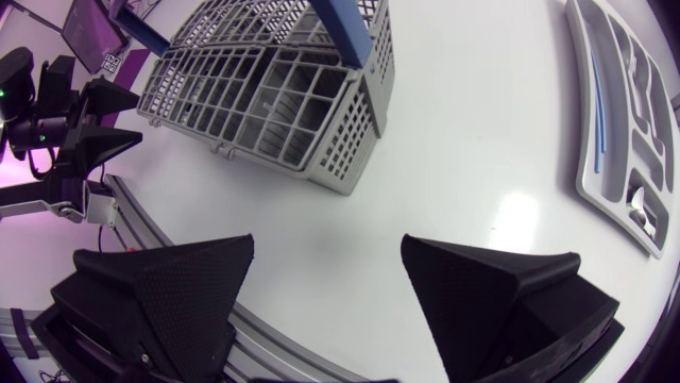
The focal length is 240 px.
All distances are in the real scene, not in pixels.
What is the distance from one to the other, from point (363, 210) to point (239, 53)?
0.171 metres

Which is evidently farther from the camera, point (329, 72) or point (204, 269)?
point (329, 72)

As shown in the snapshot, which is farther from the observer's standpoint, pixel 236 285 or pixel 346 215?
pixel 346 215

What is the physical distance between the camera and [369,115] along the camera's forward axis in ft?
0.559

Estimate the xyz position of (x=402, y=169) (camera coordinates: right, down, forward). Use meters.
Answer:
(0.067, -0.009, 0.219)

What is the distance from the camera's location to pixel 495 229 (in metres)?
0.182

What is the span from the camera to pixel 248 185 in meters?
0.264

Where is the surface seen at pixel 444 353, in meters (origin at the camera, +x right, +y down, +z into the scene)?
(0.040, 0.061, 0.061)

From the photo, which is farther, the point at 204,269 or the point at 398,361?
the point at 398,361

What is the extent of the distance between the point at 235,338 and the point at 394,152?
0.250 meters

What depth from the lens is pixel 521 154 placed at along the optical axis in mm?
185

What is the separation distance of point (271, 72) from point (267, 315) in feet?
0.779

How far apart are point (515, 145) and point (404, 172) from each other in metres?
0.124

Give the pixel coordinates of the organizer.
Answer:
(583,160)

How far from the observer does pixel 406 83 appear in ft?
0.764

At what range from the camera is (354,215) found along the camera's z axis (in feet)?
0.736

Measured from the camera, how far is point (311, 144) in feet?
0.375

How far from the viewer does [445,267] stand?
0.068 meters
